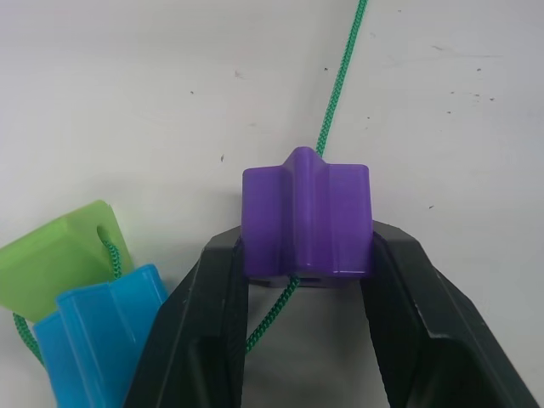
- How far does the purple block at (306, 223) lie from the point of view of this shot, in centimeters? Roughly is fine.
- roughly 8 centimeters
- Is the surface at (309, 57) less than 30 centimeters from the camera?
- yes
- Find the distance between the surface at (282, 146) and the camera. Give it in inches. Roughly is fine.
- roughly 5 inches
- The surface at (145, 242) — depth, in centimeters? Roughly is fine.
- roughly 11 centimeters
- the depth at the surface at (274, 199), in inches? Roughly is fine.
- roughly 3 inches
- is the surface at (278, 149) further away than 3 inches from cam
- yes
